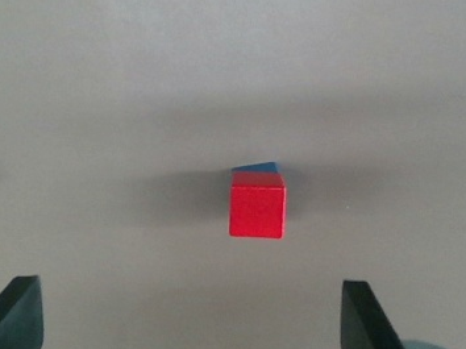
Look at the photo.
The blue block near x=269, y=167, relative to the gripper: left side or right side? My answer: right.
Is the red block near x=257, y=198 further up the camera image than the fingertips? Yes.
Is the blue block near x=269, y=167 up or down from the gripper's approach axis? Shift down.
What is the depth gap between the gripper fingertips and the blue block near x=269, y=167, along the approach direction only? Approx. 14.4 inches.
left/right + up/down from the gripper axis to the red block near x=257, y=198 Shift 1.5 inches right and 2.3 inches down.
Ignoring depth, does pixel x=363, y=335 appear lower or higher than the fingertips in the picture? Pixel x=363, y=335 is lower in the picture.
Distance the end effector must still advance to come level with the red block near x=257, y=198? Still 11.4 inches.
